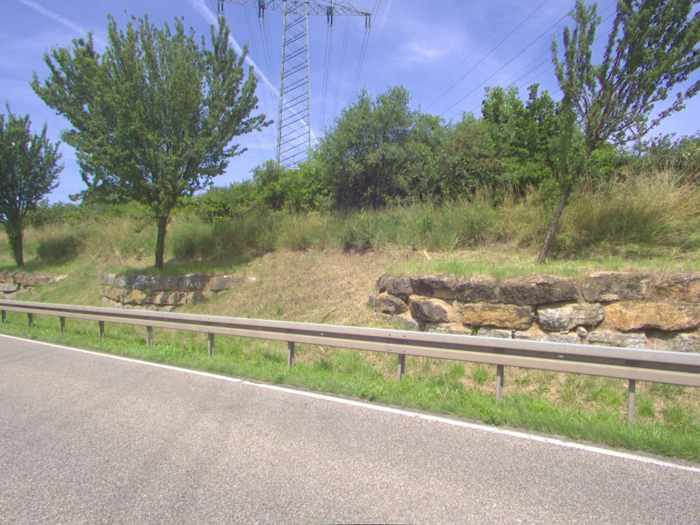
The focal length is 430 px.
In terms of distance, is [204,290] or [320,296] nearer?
[320,296]

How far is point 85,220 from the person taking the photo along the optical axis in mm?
23938

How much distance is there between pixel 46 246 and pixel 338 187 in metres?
17.4

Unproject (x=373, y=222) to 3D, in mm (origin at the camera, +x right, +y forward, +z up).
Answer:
(696, 12682, 1137)

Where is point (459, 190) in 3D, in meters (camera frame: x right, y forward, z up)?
(3.04, 11.85, 1.93)

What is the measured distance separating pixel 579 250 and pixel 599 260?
0.62 metres

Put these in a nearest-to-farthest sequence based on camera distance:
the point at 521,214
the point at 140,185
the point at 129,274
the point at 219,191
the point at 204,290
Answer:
the point at 521,214 → the point at 140,185 → the point at 204,290 → the point at 129,274 → the point at 219,191

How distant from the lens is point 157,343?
930 centimetres

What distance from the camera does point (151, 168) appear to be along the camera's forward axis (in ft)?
42.2

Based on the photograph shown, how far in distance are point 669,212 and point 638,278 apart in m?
3.53

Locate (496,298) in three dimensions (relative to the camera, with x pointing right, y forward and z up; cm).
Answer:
(241, 696, -57)

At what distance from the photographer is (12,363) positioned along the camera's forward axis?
292 inches

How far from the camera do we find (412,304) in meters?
8.17

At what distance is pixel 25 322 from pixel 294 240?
8.80 metres

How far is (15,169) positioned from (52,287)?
16.8ft

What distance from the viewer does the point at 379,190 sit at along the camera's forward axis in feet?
44.6

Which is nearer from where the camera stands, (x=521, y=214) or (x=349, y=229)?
(x=521, y=214)

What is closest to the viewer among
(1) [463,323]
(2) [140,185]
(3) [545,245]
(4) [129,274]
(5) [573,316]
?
(5) [573,316]

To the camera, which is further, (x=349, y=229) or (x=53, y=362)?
(x=349, y=229)

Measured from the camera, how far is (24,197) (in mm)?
19821

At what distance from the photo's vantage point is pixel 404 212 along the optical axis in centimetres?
1256

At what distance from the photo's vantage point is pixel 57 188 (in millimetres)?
21552

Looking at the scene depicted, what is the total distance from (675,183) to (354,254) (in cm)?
815
